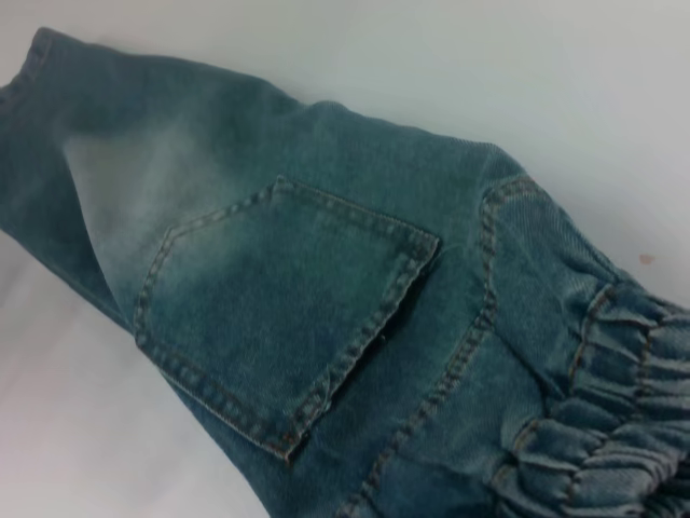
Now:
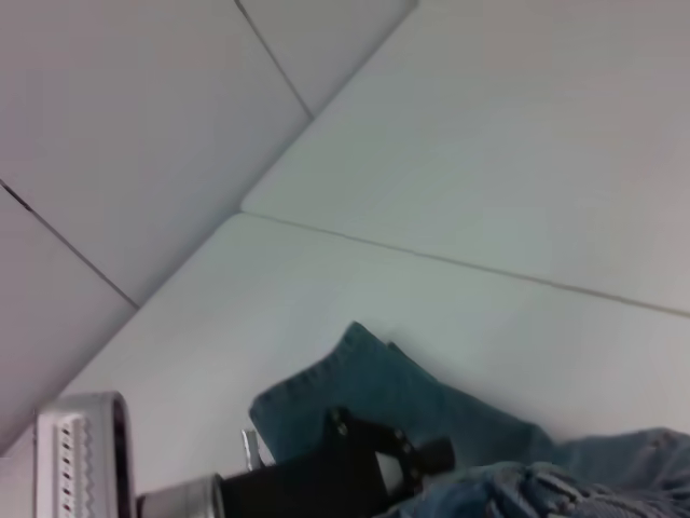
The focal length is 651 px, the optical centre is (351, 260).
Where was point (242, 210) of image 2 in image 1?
out of view
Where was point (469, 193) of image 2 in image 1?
out of view
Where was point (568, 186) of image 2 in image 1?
out of view
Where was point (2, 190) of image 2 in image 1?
out of view
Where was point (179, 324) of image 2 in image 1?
out of view
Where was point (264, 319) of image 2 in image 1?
out of view
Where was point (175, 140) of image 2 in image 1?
out of view
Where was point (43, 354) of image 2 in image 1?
out of view
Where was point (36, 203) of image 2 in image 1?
out of view
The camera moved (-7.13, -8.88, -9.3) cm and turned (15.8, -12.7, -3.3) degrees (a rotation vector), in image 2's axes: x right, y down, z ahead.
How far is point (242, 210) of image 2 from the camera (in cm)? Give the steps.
Match in image 1: out of view, so can't triangulate
Depth by eye ≈ 93.9 cm
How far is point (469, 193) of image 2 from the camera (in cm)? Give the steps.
Match in image 1: out of view, so can't triangulate
Depth by eye ≈ 69.2 cm
